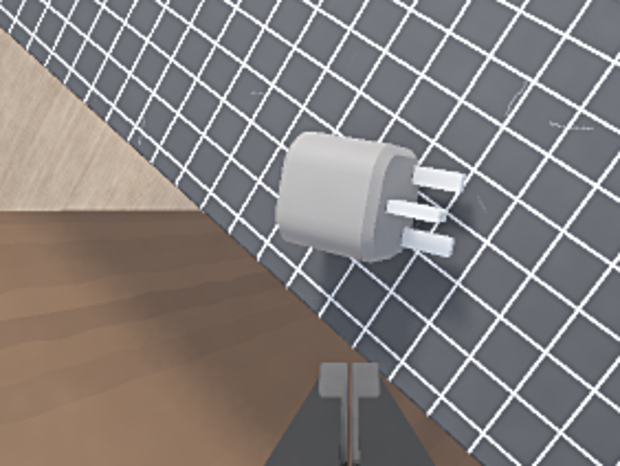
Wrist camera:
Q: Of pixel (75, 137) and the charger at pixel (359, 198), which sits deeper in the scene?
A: Pixel (75, 137).
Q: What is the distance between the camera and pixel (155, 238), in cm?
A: 86 centimeters.
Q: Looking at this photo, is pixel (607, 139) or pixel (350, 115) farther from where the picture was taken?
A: Pixel (350, 115).
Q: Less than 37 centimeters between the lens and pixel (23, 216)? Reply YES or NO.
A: NO.
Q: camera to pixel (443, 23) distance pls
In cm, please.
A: 20 centimeters.
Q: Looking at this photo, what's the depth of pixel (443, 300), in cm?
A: 21 centimeters.
